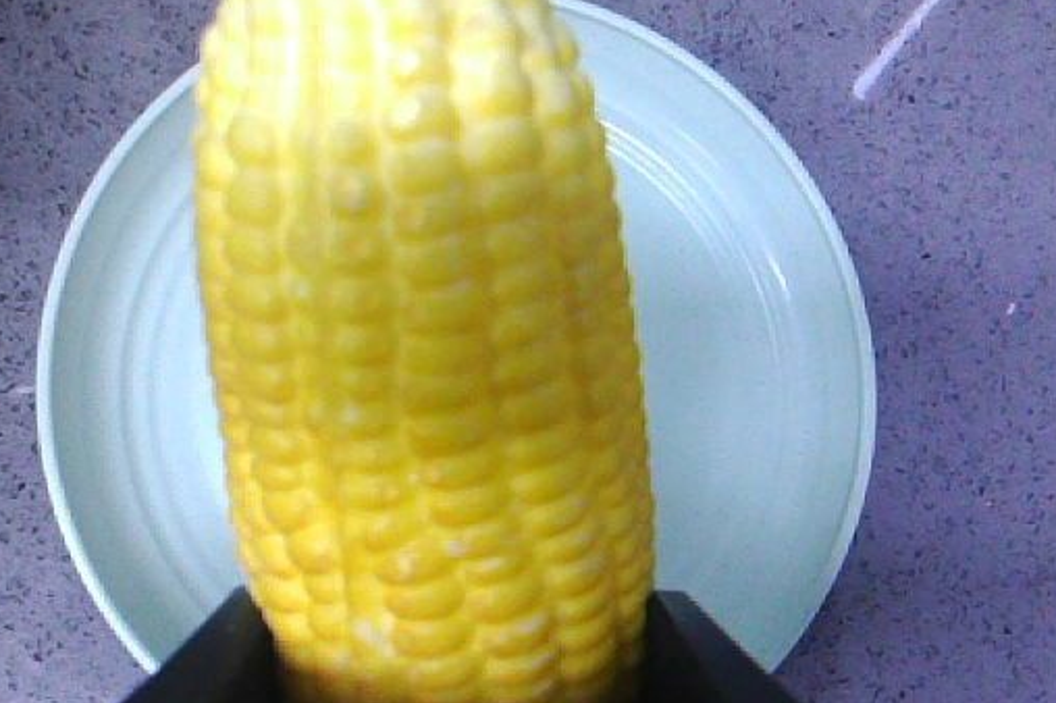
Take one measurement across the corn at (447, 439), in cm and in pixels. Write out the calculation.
Real size: about 4.3 cm
Edges: (226, 457), (643, 424)
Size in pixels = sqrt((643 - 226)^2 + (457 - 424)^2) = 418 px
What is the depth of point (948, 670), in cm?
27.1
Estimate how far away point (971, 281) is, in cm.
29.0
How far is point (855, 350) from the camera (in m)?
0.253
